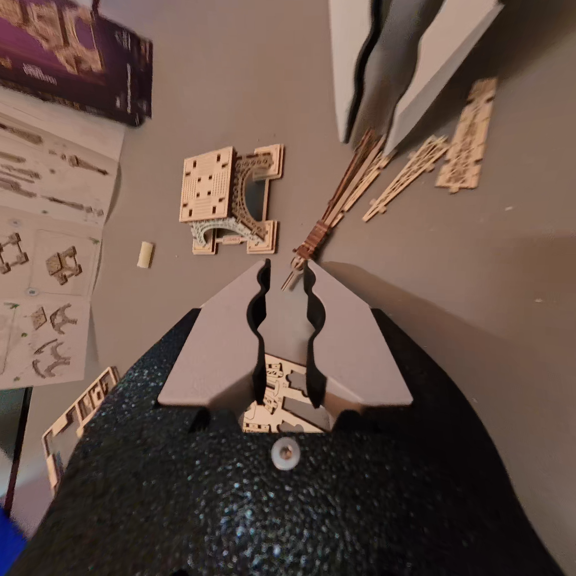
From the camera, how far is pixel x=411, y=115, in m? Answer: About 0.126 m.
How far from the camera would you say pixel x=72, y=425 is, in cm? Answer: I'd say 28.7 cm.
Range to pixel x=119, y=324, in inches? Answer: Pixel x=119, y=324 sits about 10.3 in away.
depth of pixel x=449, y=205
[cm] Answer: Roughly 13.9 cm.
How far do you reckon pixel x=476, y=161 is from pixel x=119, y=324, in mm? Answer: Roughly 333 mm in a straight line.
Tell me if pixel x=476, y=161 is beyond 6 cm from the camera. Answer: Yes.
